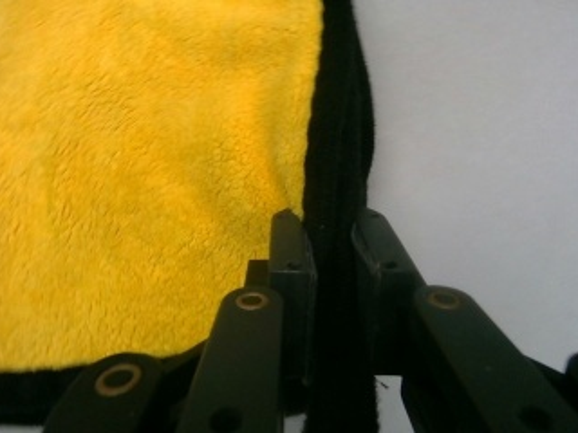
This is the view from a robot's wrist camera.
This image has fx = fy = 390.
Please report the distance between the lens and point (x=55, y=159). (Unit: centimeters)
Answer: Around 11.8 centimeters.
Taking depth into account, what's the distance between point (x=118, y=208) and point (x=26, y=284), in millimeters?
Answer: The distance is about 31 millimeters.
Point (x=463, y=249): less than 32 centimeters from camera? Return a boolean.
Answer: true
